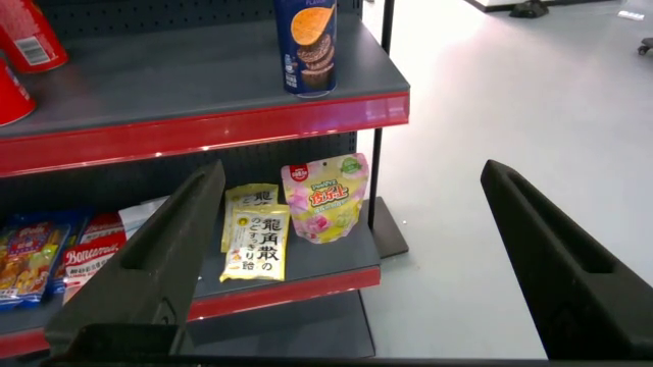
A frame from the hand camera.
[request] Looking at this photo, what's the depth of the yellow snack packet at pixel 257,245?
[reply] 72.9 cm
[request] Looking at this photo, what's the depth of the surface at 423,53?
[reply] 267.5 cm
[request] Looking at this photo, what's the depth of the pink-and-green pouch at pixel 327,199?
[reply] 68.2 cm
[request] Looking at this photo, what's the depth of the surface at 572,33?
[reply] 294.9 cm
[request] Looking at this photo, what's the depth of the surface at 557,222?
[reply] 9.4 cm
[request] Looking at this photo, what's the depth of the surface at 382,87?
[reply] 40.8 cm
